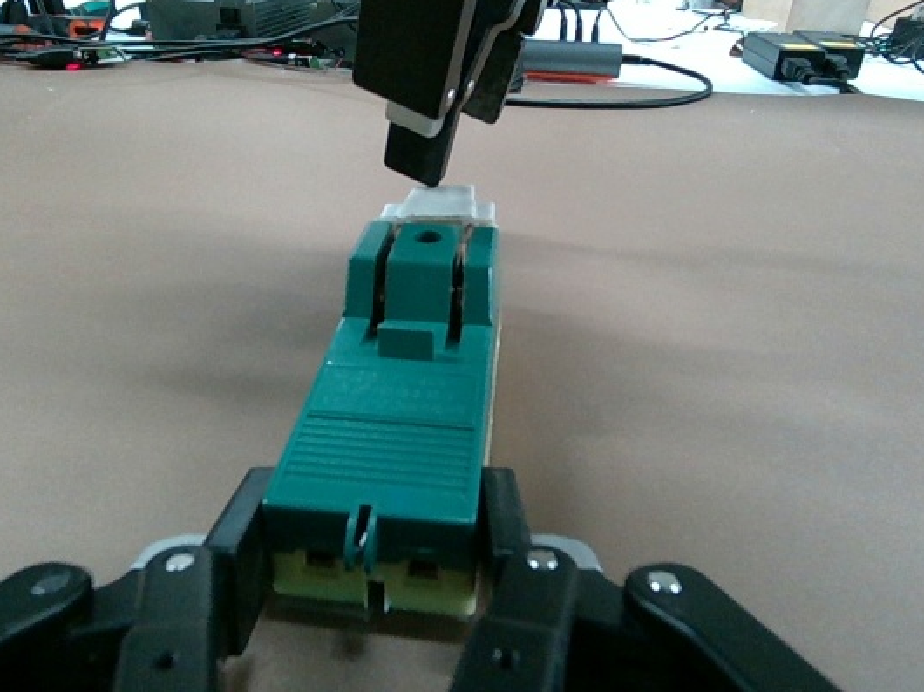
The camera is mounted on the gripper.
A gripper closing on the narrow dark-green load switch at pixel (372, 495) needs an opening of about 42 millimetres.
